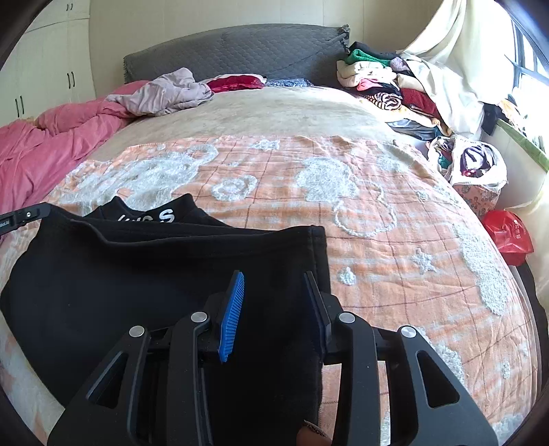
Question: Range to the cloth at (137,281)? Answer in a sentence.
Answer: I'd say 169 mm.

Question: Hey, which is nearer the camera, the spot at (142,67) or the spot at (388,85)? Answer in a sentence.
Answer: Pretty sure it's the spot at (388,85).

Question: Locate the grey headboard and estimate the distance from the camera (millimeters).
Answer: (240,48), 1306 mm

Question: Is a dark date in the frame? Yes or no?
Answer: No

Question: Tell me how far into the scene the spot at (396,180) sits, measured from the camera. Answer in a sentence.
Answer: It's about 301 mm away.

